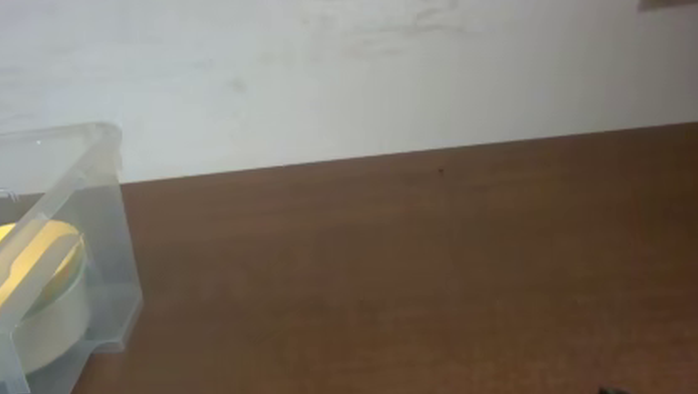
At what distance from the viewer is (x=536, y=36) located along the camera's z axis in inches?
22.75

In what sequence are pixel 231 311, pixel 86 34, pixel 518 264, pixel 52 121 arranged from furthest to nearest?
1. pixel 52 121
2. pixel 86 34
3. pixel 518 264
4. pixel 231 311

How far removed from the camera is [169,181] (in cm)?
61.3

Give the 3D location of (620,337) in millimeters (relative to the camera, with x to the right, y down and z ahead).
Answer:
(168, 88, 347)

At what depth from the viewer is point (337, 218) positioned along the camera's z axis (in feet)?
1.66

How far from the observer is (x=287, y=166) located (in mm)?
623

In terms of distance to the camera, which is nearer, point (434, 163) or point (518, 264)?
point (518, 264)

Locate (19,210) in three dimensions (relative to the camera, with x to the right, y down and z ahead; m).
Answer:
(-0.248, 0.010, 0.387)

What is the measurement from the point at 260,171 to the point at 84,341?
30.7 cm

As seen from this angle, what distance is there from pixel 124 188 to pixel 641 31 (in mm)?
576

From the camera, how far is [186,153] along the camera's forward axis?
23.95 inches

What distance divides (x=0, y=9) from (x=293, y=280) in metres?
0.42

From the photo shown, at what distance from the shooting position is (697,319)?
0.36 meters

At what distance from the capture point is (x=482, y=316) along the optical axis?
1.223 ft

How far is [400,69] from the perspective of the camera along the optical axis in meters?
0.58

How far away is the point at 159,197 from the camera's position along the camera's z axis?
1.898 ft

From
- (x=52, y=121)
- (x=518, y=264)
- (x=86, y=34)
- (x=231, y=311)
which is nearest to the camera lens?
(x=231, y=311)

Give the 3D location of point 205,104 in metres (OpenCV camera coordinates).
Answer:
(-0.157, -0.100, 0.586)

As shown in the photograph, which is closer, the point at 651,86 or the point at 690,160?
the point at 690,160

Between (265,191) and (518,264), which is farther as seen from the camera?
(265,191)

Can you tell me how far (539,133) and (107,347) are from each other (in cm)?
49.3

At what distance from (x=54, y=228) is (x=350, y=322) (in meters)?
0.20

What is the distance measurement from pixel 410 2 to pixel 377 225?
0.756 feet
